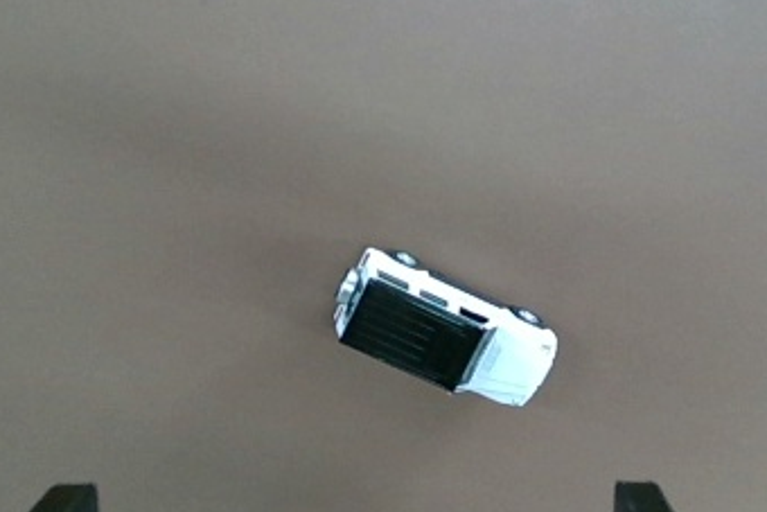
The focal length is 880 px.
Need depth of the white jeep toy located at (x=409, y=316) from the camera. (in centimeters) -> 47.2 cm
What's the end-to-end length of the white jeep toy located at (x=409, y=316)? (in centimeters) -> 12.7 cm
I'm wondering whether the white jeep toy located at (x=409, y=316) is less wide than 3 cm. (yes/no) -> no
